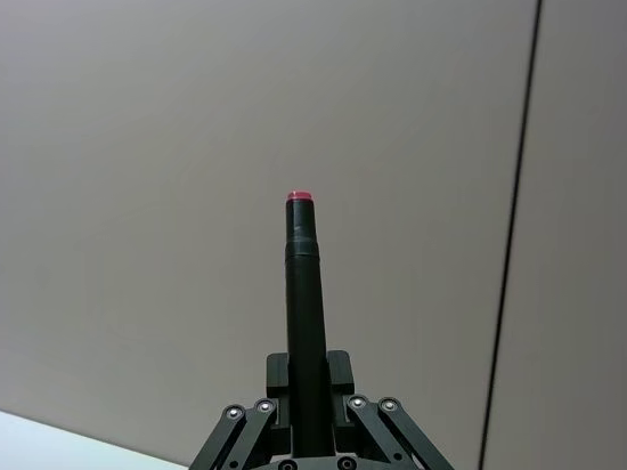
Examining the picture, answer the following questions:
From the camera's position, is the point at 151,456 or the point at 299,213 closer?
the point at 299,213

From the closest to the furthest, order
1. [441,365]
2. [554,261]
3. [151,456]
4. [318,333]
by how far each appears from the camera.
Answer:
[318,333], [554,261], [441,365], [151,456]

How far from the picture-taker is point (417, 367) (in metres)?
0.389

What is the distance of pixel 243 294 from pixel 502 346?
232 millimetres

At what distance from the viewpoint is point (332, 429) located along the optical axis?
14.2cm

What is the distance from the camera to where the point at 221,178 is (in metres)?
0.431

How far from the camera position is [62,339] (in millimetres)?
500

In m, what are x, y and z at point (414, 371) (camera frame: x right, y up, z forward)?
(0.087, -0.118, 0.390)

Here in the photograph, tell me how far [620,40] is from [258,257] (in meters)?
0.334

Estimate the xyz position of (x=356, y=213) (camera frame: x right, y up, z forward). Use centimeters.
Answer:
(3.7, 1.9, 39.6)

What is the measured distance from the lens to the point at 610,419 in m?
0.350

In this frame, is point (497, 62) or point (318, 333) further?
point (497, 62)

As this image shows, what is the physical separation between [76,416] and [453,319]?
0.429m

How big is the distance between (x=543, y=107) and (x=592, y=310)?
160 mm

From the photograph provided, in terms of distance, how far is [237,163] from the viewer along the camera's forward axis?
42.5cm

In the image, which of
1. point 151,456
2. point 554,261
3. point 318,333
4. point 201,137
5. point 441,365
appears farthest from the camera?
point 151,456

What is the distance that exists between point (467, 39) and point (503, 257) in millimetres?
177

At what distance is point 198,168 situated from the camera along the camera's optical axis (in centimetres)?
43.7

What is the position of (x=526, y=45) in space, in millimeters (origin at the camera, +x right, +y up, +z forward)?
(165, 147, 351)

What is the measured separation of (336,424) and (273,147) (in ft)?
1.024

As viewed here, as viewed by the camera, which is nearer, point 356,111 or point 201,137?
point 356,111

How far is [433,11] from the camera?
1.207 ft

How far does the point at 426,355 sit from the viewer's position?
0.386m
